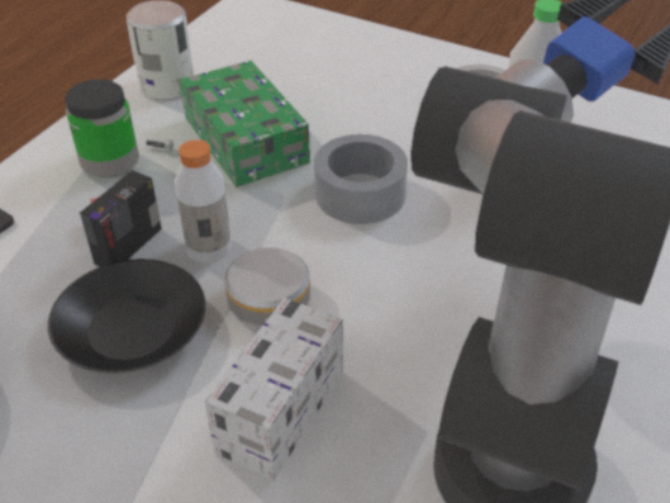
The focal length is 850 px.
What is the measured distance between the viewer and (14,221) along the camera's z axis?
963 mm

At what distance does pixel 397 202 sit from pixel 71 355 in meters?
0.386

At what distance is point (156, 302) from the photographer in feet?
2.844

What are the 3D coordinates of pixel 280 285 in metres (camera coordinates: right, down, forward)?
(-0.053, 0.034, 0.839)

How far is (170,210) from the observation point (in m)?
0.976

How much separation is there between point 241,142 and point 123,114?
138 millimetres

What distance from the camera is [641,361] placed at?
81.0 cm

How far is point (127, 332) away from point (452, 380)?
360 millimetres

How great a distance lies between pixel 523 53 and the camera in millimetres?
919

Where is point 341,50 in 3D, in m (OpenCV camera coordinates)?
(0.009, -0.293, 1.238)

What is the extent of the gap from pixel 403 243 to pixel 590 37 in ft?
0.958

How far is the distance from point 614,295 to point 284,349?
298 mm

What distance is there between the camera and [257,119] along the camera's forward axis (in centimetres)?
100.4

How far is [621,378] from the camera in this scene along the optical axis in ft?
2.611

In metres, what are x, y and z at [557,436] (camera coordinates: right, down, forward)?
(0.159, 0.132, 0.599)

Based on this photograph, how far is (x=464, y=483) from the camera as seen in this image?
677mm

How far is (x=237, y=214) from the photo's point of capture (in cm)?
97.1
